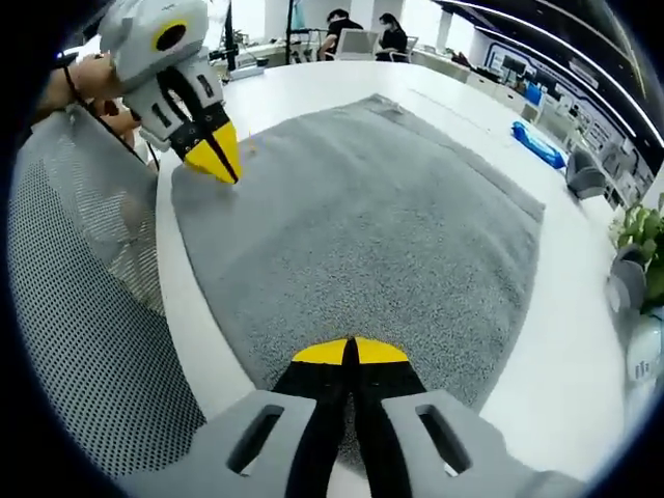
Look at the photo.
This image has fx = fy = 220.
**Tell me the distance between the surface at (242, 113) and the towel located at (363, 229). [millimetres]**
Approx. 319 millimetres.

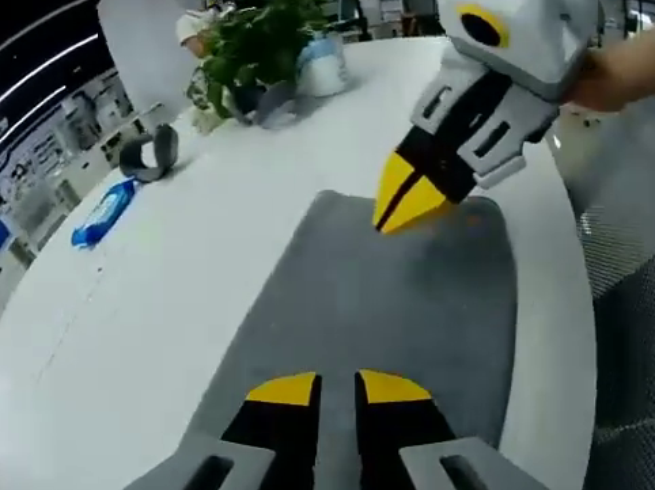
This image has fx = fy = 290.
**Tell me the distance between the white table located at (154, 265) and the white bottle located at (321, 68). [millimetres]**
Approx. 504 millimetres.

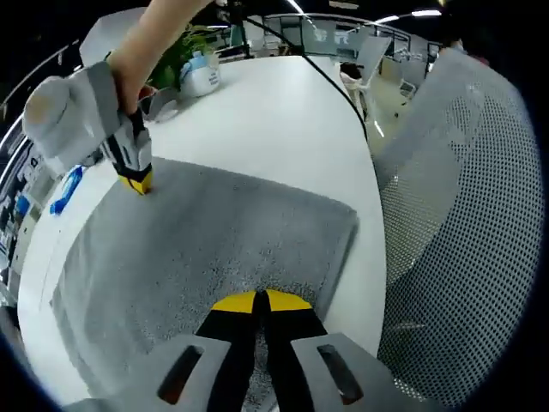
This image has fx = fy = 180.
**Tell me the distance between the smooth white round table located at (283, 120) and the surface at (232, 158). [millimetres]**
Approx. 122 millimetres.

